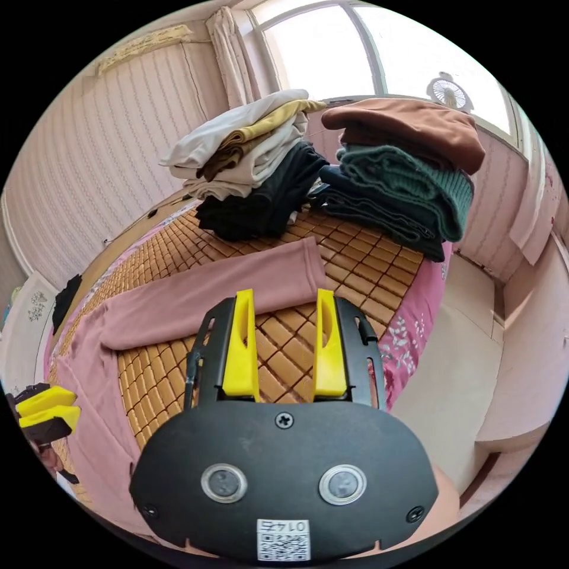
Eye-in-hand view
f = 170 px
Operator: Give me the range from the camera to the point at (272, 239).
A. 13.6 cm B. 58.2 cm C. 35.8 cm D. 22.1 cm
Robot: C
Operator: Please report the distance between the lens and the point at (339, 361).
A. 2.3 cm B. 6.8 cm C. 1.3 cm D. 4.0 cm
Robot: B
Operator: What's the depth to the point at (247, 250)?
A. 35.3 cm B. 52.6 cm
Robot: A
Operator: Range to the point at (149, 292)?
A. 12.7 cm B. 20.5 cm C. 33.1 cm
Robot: C
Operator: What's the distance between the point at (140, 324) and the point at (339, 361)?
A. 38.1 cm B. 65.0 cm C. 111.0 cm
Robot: A
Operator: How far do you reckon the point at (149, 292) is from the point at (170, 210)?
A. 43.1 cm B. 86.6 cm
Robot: B
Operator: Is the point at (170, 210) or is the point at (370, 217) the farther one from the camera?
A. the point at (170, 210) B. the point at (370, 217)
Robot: A
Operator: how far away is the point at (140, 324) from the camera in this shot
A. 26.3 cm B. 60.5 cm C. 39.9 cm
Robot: A
